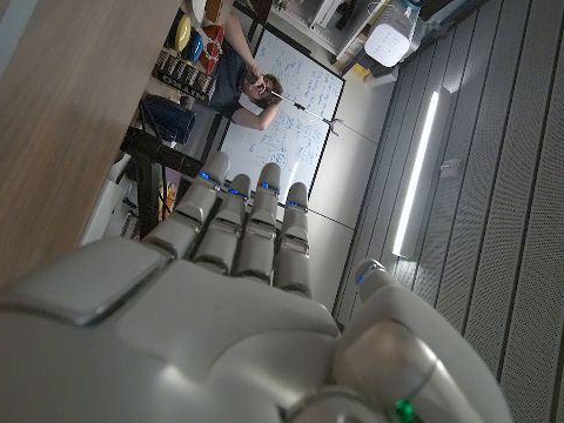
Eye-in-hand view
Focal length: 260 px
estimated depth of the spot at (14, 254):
28 centimeters
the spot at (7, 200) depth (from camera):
24 centimeters
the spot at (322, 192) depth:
245 centimeters
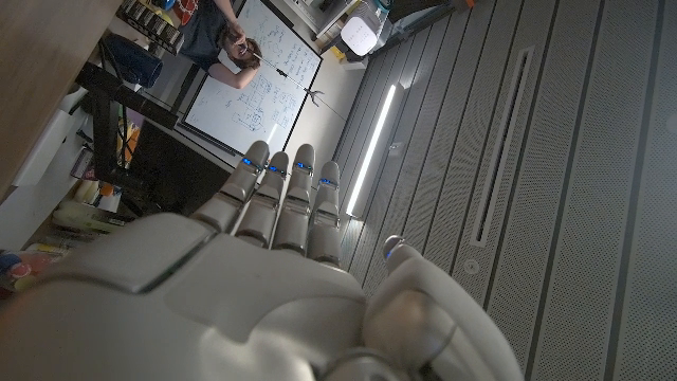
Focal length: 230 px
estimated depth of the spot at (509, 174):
129 centimeters
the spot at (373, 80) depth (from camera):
276 centimeters
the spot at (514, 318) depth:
105 centimeters
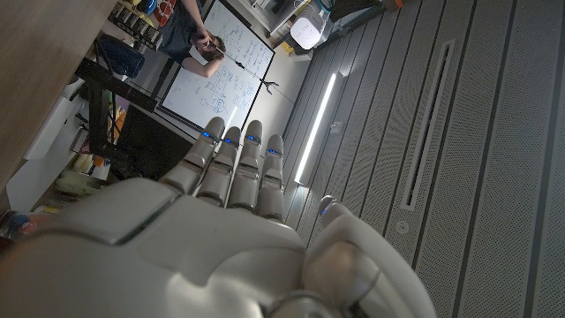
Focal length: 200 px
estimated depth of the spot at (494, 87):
114 centimeters
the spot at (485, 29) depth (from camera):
130 centimeters
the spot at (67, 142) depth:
66 centimeters
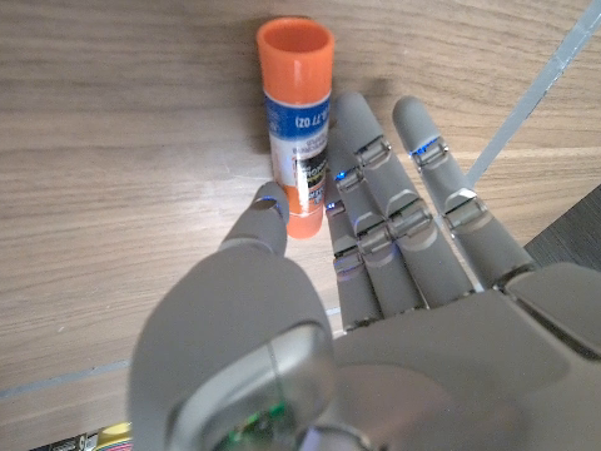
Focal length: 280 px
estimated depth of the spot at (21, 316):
21 centimeters
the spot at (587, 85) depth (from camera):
17 centimeters
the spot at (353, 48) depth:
12 centimeters
